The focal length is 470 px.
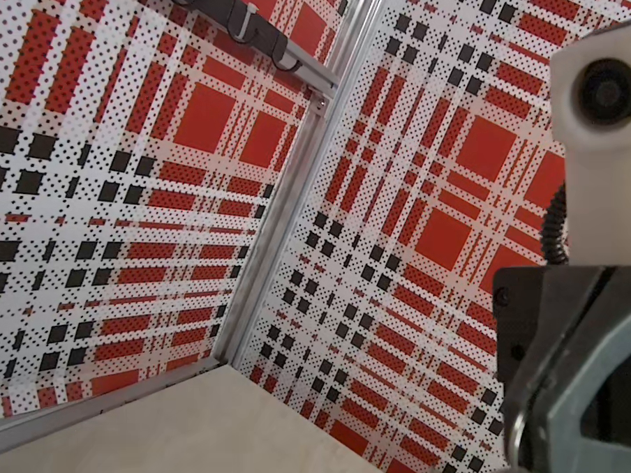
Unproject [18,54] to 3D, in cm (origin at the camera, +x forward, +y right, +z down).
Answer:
(44.2, -21.9, -12.7)

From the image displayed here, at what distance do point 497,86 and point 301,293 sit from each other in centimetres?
43.6

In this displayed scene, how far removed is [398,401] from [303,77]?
0.47 metres

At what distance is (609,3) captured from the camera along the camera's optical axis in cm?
59.9

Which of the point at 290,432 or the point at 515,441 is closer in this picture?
the point at 515,441

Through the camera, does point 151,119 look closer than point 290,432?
Yes

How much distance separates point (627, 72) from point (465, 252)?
1.893 ft

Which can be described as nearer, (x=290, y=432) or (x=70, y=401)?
(x=70, y=401)

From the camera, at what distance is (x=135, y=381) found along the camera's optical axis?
28.20 inches

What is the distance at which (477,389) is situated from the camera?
67.7cm

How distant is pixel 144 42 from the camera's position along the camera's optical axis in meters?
0.51

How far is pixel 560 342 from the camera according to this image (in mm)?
114

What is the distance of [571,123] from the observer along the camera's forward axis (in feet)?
0.48

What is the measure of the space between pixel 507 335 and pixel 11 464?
0.51 meters

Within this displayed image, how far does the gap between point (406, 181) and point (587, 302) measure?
614 millimetres

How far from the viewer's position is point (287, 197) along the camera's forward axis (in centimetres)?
78.8

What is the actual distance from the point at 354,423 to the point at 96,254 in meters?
0.44

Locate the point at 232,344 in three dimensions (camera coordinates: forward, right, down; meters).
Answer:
(0.854, -0.133, 0.179)

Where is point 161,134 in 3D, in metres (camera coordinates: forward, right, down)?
(0.582, -0.158, -0.101)

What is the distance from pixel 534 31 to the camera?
0.65 meters

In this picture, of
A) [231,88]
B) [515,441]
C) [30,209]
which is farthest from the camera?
[231,88]

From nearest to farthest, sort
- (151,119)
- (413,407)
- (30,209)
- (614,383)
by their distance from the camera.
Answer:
1. (614,383)
2. (30,209)
3. (151,119)
4. (413,407)

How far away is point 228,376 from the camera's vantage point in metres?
0.77
